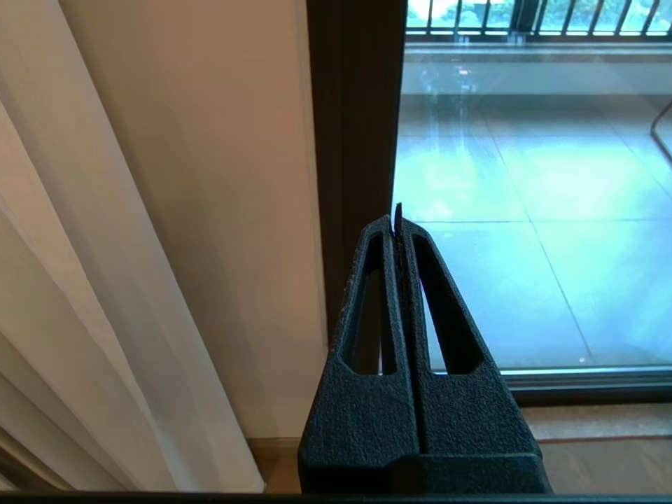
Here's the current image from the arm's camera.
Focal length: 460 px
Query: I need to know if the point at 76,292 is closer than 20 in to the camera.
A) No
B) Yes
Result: B
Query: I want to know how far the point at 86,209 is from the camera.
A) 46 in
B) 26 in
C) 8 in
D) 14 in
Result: D
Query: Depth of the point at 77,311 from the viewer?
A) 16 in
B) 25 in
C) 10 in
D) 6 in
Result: A
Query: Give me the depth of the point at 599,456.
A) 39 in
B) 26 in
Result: A
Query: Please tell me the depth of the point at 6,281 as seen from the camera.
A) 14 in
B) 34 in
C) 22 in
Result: A
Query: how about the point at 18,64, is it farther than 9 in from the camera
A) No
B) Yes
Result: B
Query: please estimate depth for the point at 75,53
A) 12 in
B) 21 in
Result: A
